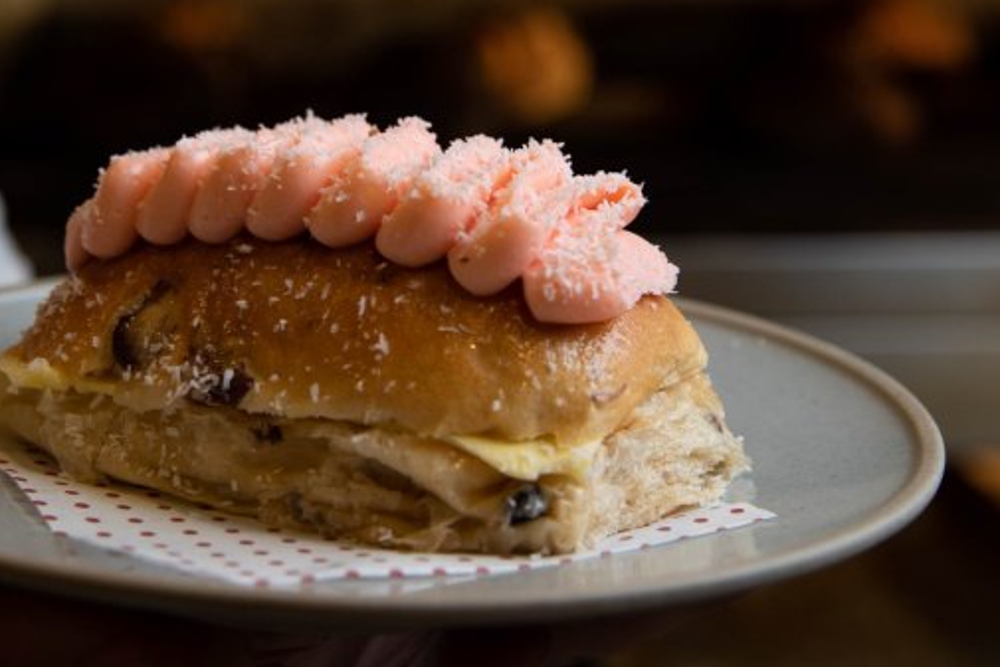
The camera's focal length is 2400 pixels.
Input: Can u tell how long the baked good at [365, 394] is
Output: 0.136 metres
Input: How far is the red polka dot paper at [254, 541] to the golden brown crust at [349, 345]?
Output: 0.041 metres
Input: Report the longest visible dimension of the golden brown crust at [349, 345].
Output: 0.121 metres
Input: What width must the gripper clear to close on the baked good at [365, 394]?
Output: 0.071 metres
